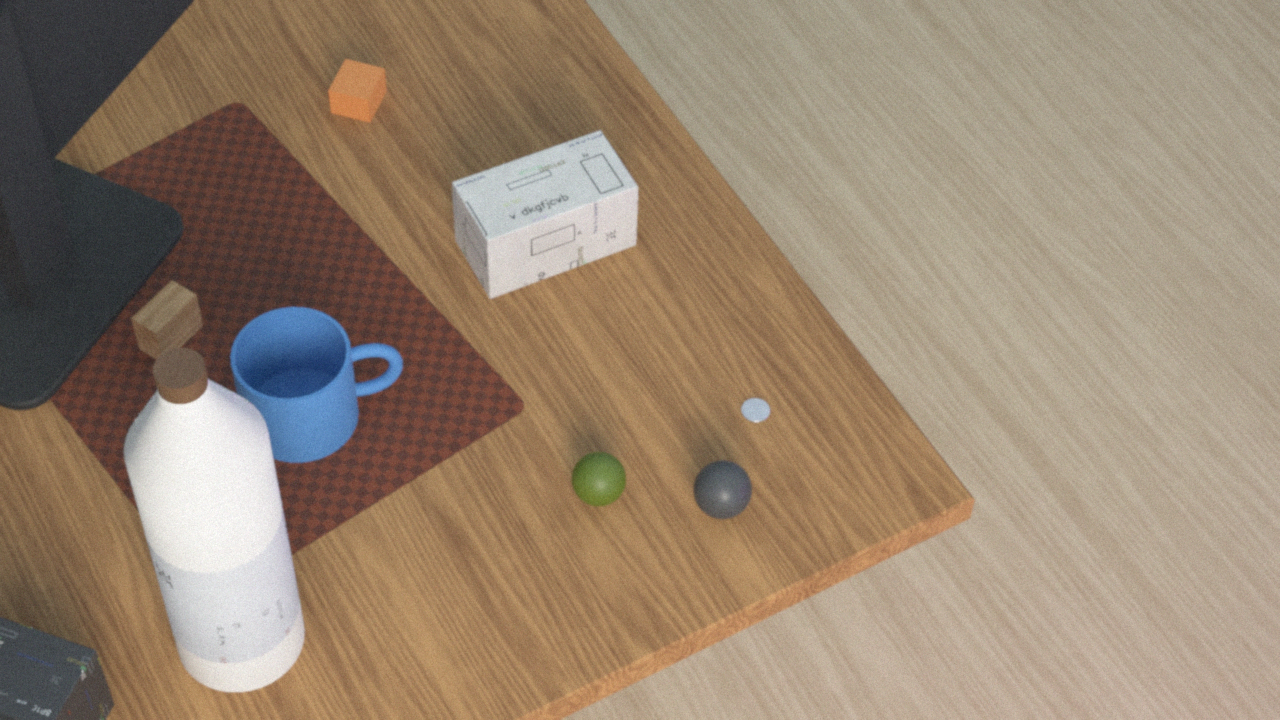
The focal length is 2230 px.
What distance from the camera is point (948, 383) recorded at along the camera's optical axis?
276.0 cm

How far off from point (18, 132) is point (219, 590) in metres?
0.396

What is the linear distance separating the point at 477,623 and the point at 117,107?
23.01 inches

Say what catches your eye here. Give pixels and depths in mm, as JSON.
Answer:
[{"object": "mug", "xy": [301, 368], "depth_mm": 1690}, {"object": "ball", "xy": [598, 479], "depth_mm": 1598}]

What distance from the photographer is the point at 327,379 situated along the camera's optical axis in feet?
5.530

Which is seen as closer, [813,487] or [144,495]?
[144,495]

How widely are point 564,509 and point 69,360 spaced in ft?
1.295

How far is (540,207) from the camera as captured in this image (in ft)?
5.599

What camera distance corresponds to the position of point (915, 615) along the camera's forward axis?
2558 millimetres

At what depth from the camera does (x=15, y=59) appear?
155.7cm

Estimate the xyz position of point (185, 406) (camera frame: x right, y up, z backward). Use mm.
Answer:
(-267, -27, -1312)

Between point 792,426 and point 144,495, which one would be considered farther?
point 792,426

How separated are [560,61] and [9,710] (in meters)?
0.750

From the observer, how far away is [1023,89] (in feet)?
10.068

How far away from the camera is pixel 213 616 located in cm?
144.7

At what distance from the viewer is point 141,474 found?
4.416 ft

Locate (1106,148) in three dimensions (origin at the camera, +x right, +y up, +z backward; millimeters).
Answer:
(628, 285, -3006)

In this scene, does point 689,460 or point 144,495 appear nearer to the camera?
point 144,495
